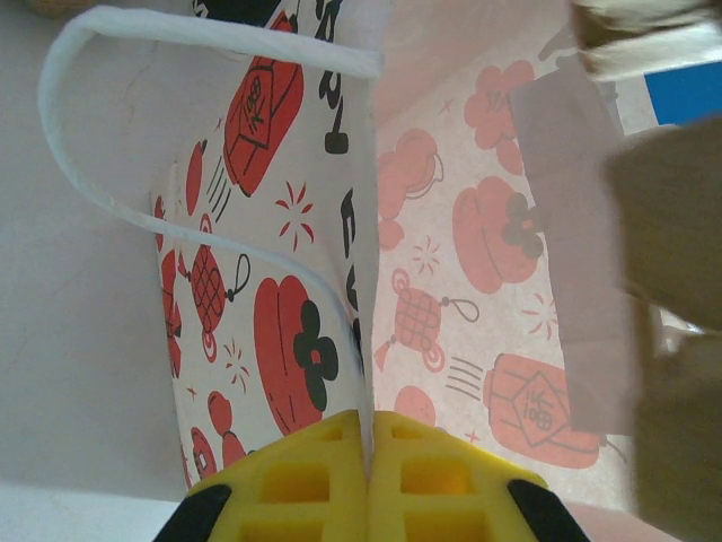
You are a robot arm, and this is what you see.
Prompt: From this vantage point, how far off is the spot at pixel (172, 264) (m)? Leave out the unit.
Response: 0.264

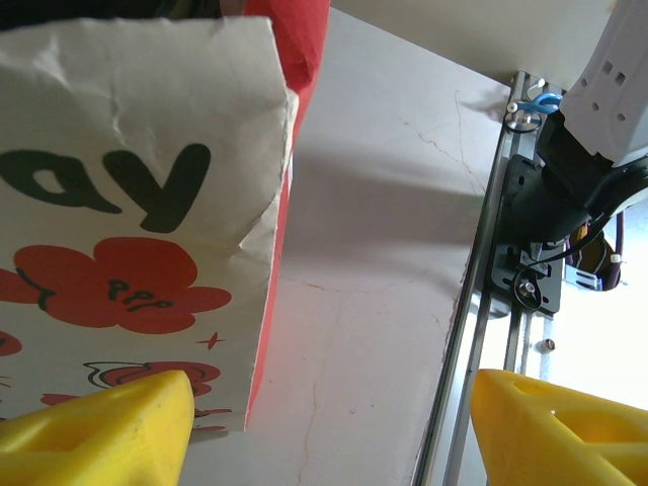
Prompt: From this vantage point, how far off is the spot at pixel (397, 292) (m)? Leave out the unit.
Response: 0.341

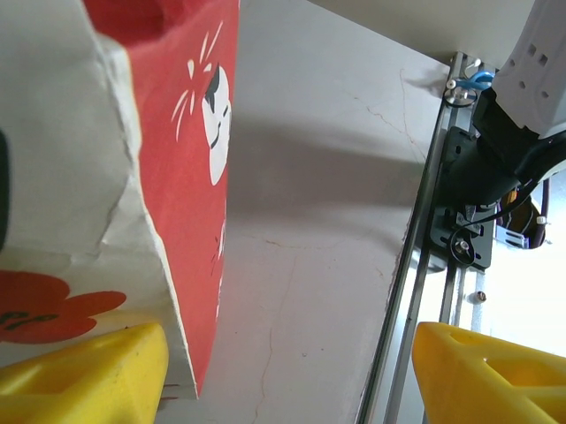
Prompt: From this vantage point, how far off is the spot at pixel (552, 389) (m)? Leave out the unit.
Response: 0.059

